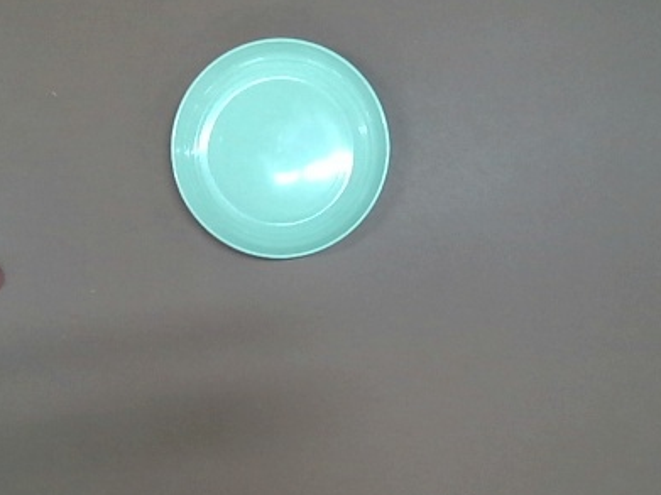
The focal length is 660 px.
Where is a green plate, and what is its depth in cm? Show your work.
Position in the image: (281, 130)
Endpoints: (280, 39), (280, 257)
Span in pixels = 257 − 39 = 218 px
True span ≈ 19.8 cm
Distance from the camera = focal length × true span / span in pixels = 660 × 19.8 / 218 = 59.9 cm
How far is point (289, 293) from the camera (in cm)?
62.5
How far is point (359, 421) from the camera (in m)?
0.631
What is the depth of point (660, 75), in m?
0.601
